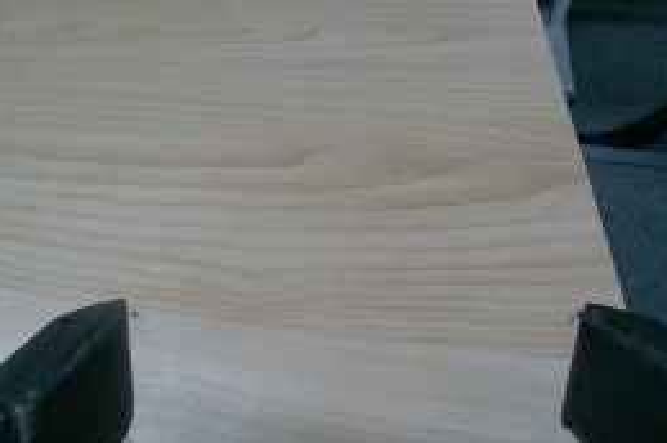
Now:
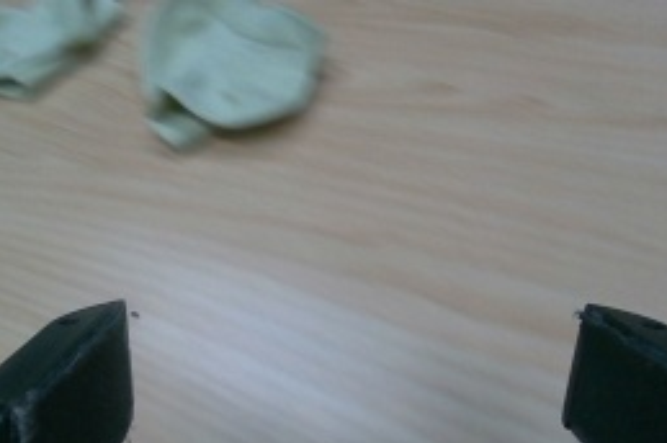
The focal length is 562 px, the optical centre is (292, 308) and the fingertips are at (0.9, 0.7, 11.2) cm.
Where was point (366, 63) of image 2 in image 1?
[16, 16]
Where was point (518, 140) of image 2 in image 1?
[131, 52]
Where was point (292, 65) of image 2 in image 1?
out of view
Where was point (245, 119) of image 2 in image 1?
out of view
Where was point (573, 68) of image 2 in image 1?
[185, 6]
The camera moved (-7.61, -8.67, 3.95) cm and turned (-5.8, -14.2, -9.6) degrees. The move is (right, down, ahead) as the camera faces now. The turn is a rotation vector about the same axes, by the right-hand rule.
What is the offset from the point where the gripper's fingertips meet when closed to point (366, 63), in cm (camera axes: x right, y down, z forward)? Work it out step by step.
Same point in image 1: (16, 16)
Lens distortion: small
Without the rotation = (16, 16) rotated by (5.8, 14.2, 9.6) degrees = (216, -65)
Shift in x = 216 - 366 = -150 px
Pixels from centre = 216 - 292 = -76 px
Depth = (focal length · move right - pixels from centre · move ahead) / shift = (562 · (-7.61) - (-76) · 3.95) / (-150) = (-4276.82 - (-300.2)) / (-150) = -3976.62 / (-150) = 26.5 cm
Right of the camera = (x - centre x) · depth / focal length = (366 - 292) · 26.5 / 562 = 3.5 cm
Down from the camera = (y - centre y) · depth / focal length = (63 - 308) · 26.5 / 562 = -11.6 cm
Offset = (right, down, depth) - fingertips = (3.5, -11.6, 26.5) - (0.9, 0.7, 11.2) = (2.6, -12.3, 15.3) cm
Between the fingers? no
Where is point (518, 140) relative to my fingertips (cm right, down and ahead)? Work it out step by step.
Same point in image 1: (131, 52)
Lens distortion: small
Without the rotation = (131, 52) rotated by (5.8, 14.2, 9.6) degrees = (319, -24)
Shift in x = 319 - 518 = -199 px
Pixels from centre = 319 - 292 = 27 px
Depth = (focal length · move right - pixels from centre · move ahead) / shift = (562 · (-7.61) - 27 · 3.95) / (-199) = (-4276.82 - 106.65) / (-199) = -4383.47 / (-199) = 22.0 cm
Right of the camera = (x - centre x) · depth / focal length = (518 - 292) · 22.0 / 562 = 8.8 cm
Down from the camera = (y - centre y) · depth / focal length = (140 - 308) · 22.0 / 562 = -6.6 cm
Offset = (right, down, depth) - fingertips = (8.8, -6.6, 22.0) - (0.9, 0.7, 11.2) = (7.9, -7.3, 10.8) cm
Between the fingers? no
